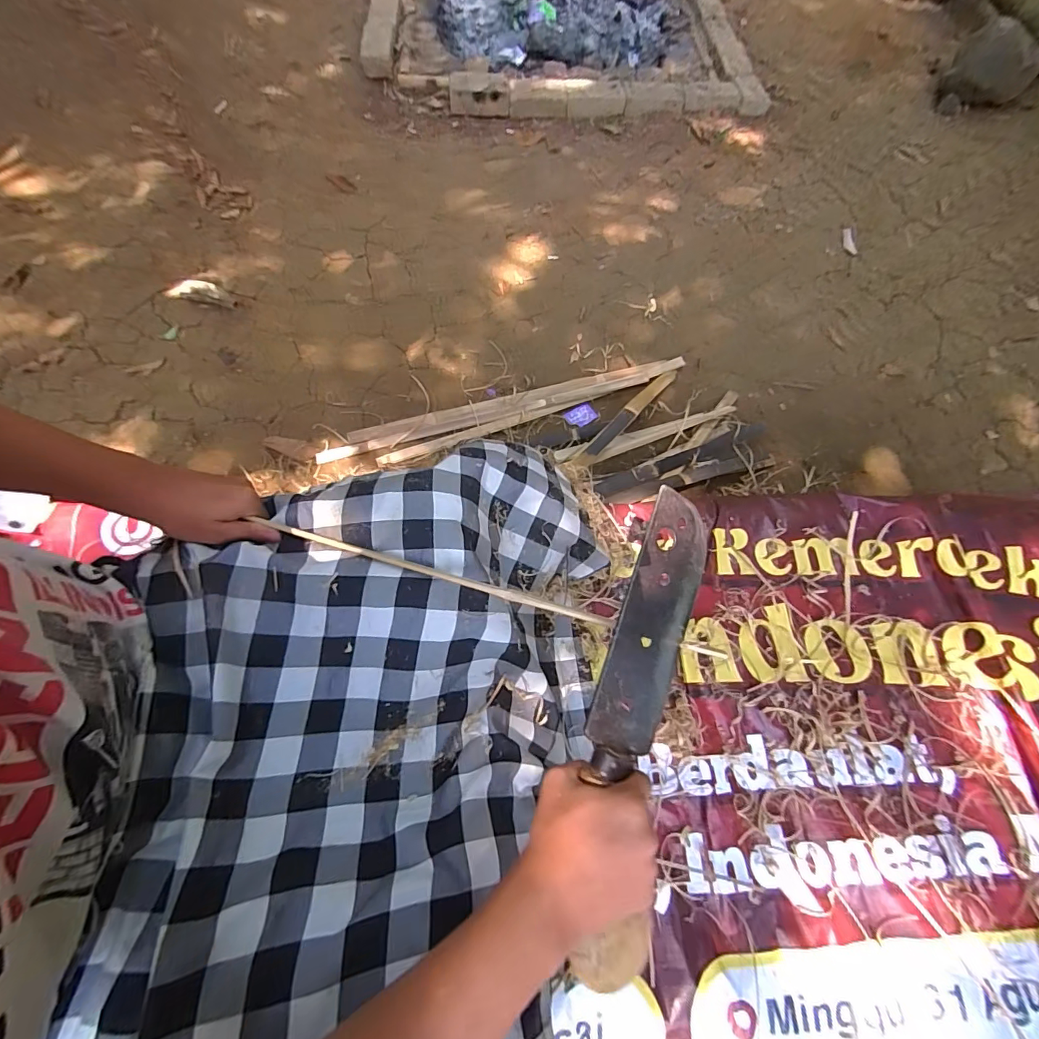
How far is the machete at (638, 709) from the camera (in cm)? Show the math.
Edges: (667, 488), (597, 992)
Physical span ~ 40.6 cm
Apparent span = sqrt((667 - 597)**2 + (992 - 488)**2) = 509 px
Focal length ~ 460 px
Distance from the camera = focal length * physical span / apparent span = 460 * 40.6 / 509 = 36.7 cm
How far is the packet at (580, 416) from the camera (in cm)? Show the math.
Edges: (566, 423), (594, 409)
Physical span ~ 8.5 cm
Apparent span = sqrt((594 - 566)**2 + (423 - 409)**2) = 31 px
Distance from the camera = focal length * physical span / apparent span = 460 * 8.5 / 31 = 126.1 cm
